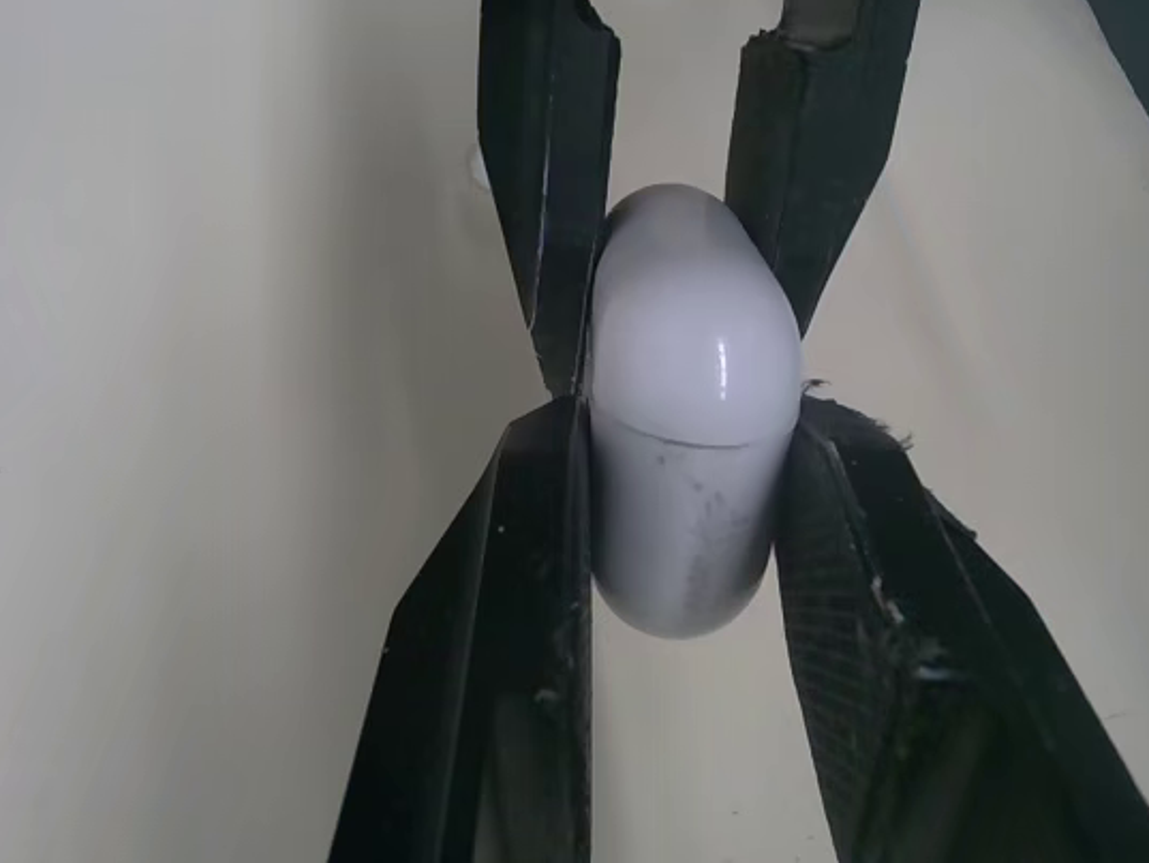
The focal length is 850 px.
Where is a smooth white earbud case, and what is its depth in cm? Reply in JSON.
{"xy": [685, 480], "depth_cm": 7.5}
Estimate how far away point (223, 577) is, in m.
0.167
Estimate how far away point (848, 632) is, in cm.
6.6
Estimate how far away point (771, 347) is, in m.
0.077
